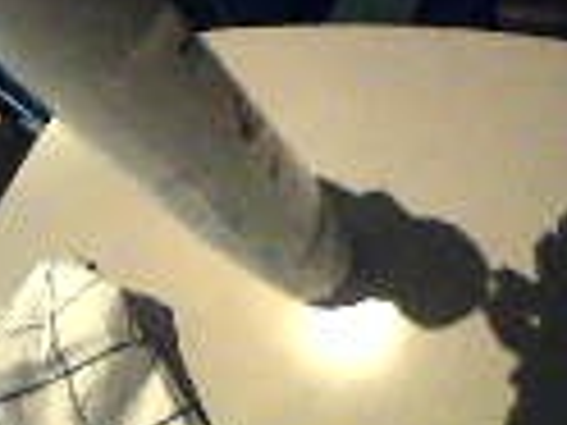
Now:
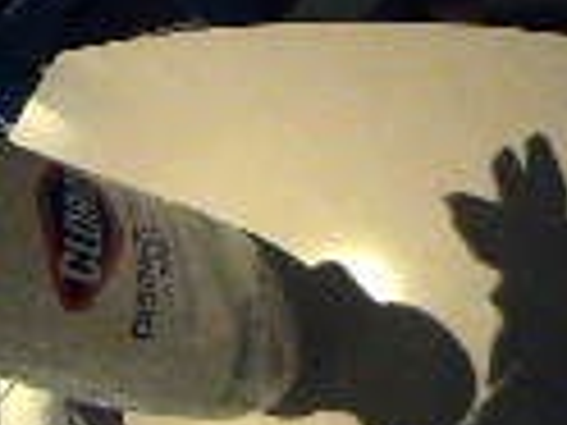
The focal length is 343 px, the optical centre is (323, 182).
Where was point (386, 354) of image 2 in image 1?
[419, 254]
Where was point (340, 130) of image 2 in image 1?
[384, 101]
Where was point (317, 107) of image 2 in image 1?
[365, 85]
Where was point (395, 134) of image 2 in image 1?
[426, 104]
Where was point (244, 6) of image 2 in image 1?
[277, 20]
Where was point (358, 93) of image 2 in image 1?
[398, 76]
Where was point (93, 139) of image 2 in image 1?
hidden
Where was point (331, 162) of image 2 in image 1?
[377, 122]
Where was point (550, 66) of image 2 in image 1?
[543, 60]
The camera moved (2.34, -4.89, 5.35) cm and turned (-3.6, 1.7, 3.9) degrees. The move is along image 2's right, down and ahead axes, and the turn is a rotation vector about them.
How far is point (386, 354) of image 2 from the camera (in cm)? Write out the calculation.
In image 1: (419, 254)
Lens distortion: too large to triangulate
Depth ~ 13.7 cm
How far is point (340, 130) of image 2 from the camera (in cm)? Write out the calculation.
In image 1: (384, 101)
Lens distortion: small
With the camera's turn undone = (384, 101) rotated by (3.6, -1.7, -3.9) degrees = (368, 75)
Parallax in y = 75 - 130 = -55 px
Pixels from centre = 75 - 182 = -107 px
Depth = (focal length * move down - pixels from centre * move ahead) / parallax = (343 * (-4.89) - (-107) * 5.35) / (-55) = (-1677.27 - (-572.45)) / (-55) = -1104.82 / (-55) = 20.1 cm
